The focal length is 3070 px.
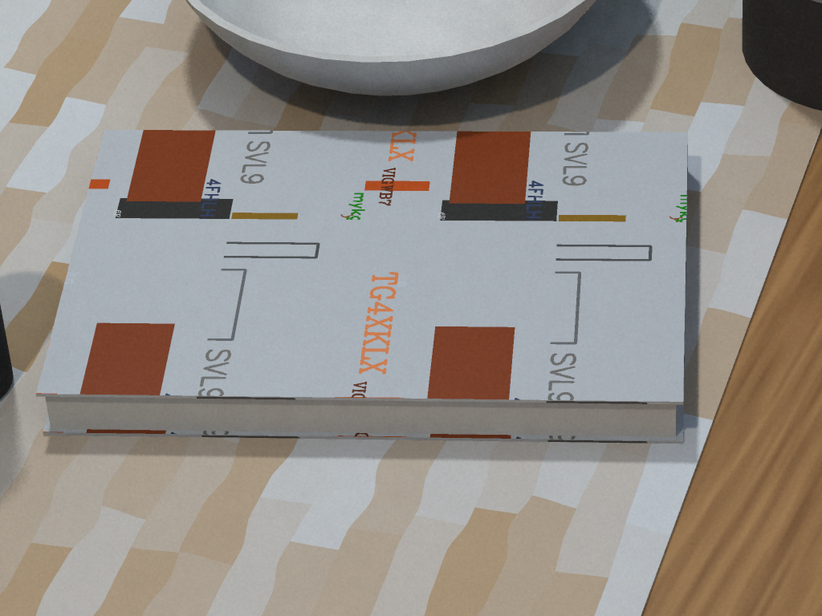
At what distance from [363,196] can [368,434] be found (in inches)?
3.50

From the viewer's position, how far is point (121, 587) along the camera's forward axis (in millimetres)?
807

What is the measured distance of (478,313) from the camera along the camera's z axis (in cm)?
86.0

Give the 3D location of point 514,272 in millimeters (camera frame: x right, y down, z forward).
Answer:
(30, -10, 873)

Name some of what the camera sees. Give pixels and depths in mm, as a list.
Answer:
- book (376, 287): 871 mm

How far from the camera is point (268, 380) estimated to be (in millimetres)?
843

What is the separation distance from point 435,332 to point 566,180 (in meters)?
0.077

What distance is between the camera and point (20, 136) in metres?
0.961

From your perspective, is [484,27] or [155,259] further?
[484,27]

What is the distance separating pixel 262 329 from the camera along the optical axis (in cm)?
86.0

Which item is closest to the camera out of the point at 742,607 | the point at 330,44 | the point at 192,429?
the point at 742,607

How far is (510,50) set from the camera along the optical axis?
36.47 inches

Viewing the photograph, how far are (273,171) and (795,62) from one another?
16.5 cm

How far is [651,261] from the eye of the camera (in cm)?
87.3

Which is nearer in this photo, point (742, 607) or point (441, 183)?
point (742, 607)

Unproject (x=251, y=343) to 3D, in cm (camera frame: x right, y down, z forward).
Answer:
(-4.4, 1.0, 85.5)

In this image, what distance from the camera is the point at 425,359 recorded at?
846 millimetres

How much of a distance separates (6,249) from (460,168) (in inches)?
5.42
